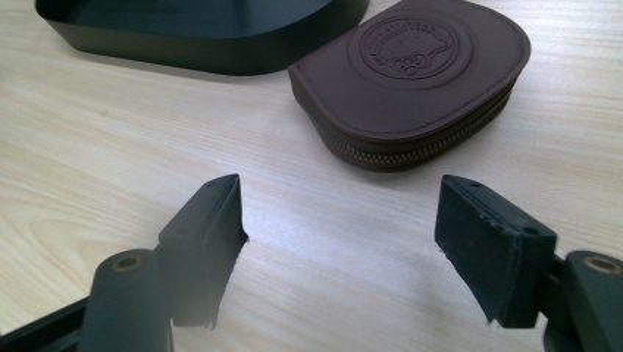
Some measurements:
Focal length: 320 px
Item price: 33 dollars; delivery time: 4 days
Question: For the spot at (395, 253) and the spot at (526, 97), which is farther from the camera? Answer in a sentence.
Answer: The spot at (526, 97) sits farther back.

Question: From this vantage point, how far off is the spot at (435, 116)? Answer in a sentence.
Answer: The spot at (435, 116) sits about 5.2 in away.

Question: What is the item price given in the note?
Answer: 33 dollars

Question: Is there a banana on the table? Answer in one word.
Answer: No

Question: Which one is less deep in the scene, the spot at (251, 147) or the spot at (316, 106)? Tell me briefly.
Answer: Closer: the spot at (316, 106)

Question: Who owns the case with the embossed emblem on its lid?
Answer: Can't tell from the photo

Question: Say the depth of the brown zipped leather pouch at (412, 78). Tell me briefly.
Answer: Roughly 5.7 in.

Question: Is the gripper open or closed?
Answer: Open

